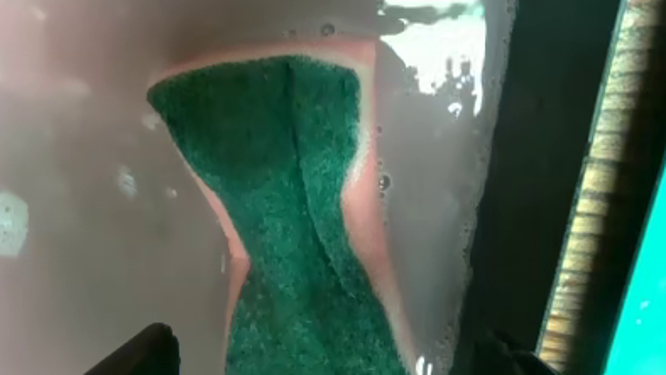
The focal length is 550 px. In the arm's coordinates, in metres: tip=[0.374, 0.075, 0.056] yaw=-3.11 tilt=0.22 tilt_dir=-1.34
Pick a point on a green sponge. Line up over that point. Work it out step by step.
Green sponge: at (288, 206)
Going straight down, the gripper lands at: (324, 288)
Error right in the image ~ -0.007 m
Error up in the image ~ 0.019 m
Image right, in the arm's axes = (cos(yaw), sin(yaw)) = (cos(-3.11), sin(-3.11)) = (-1.000, -0.032)
Image up, in the arm's axes = (-sin(yaw), cos(yaw)) = (0.032, -1.000)
Move = error right * image right + error up * image up = -0.007 * (-1.000, -0.032) + 0.019 * (0.032, -1.000) = (0.008, -0.019) m
New position = tip + move = (0.374, 0.075) + (0.008, -0.019) = (0.382, 0.056) m
Length of the move = sqrt(0.008**2 + (-0.019)**2) = 0.021 m
Lined up to begin with (within 0.02 m)? 0.021 >= 0.02, so no
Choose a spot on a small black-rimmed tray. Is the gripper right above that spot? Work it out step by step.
Small black-rimmed tray: at (568, 107)
Going straight down, the gripper lands at: (324, 288)
Error right in the image ~ 0.048 m
Error up in the image ~ 0.039 m
Image right, in the arm's axes = (cos(yaw), sin(yaw)) = (cos(-3.11), sin(-3.11)) = (-1.000, -0.032)
Image up, in the arm's axes = (-sin(yaw), cos(yaw)) = (0.032, -1.000)
Move = error right * image right + error up * image up = 0.048 * (-1.000, -0.032) + 0.039 * (0.032, -1.000) = (-0.047, -0.041) m
New position = tip + move = (0.374, 0.075) + (-0.047, -0.041) = (0.327, 0.034) m
Length of the move = sqrt((-0.047)**2 + (-0.041)**2) = 0.062 m
Lined up (within 0.02 m)? 0.062 >= 0.02, so no
